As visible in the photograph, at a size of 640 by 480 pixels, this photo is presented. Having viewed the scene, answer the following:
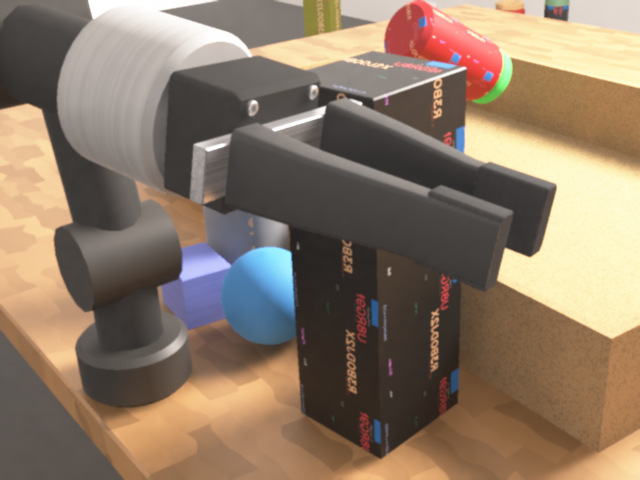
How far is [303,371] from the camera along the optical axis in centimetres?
51.8

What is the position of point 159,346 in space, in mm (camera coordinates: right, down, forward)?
(-100, 67, 547)

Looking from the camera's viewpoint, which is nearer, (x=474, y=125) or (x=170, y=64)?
(x=170, y=64)

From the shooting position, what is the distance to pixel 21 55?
34.7 centimetres

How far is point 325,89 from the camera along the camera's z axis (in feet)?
1.390

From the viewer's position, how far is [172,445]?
20.20 inches

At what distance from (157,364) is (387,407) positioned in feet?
0.490

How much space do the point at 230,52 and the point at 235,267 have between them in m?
0.281

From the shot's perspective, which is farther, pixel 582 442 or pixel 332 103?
pixel 582 442

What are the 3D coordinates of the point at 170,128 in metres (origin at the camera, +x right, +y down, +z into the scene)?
(-0.052, -0.039, 0.303)

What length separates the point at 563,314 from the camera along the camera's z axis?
1.583ft

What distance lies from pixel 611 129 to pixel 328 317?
54.4 cm

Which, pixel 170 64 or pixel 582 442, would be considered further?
pixel 582 442

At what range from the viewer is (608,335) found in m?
0.461

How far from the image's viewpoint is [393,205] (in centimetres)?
25.9

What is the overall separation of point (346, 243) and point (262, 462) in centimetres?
14.0

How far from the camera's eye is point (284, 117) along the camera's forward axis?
0.308 metres
